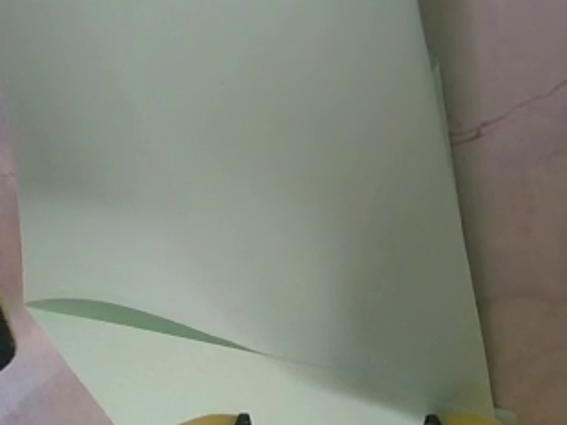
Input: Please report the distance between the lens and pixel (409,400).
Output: That's 94 mm.
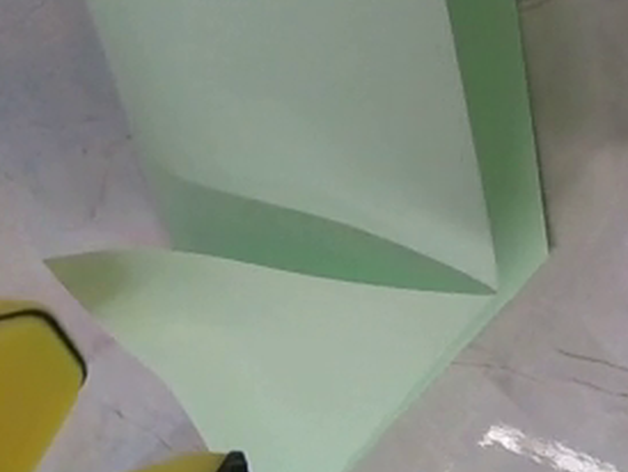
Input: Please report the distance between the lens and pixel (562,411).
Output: That's 129 mm.
